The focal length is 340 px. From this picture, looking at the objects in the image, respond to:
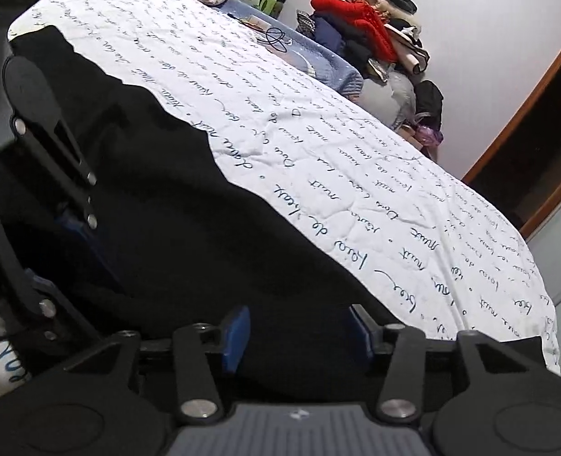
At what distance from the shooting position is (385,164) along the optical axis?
0.555 meters

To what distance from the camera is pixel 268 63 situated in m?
0.718

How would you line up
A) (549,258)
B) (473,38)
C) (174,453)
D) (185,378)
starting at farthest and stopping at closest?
(473,38)
(549,258)
(185,378)
(174,453)

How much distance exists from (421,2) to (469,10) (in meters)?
0.381

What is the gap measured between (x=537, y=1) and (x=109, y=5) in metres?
2.669

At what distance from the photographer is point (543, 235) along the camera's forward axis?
4.026 feet

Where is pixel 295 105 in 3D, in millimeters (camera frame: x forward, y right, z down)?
(570, 24, -217)

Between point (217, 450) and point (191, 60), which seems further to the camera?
point (191, 60)

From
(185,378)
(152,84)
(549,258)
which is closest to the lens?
(185,378)

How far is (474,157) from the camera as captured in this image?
2269 millimetres

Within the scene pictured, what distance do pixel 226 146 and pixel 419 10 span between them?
256.1 cm

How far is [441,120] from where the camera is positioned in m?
2.271

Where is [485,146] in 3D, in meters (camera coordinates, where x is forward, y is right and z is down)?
(2.190, 1.549, -0.630)

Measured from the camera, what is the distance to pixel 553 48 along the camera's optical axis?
1.581 metres

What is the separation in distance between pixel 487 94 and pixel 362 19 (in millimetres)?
1082

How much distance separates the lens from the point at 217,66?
21.61 inches

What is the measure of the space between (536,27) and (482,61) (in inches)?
21.69

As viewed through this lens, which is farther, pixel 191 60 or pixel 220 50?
pixel 220 50

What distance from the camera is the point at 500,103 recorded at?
2.002 m

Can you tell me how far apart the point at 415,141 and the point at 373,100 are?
1.421 feet

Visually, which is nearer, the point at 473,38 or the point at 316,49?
the point at 316,49

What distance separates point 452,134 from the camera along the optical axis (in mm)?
2302

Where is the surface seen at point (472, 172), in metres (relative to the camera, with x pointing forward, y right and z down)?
(2.312, 1.487, -0.442)
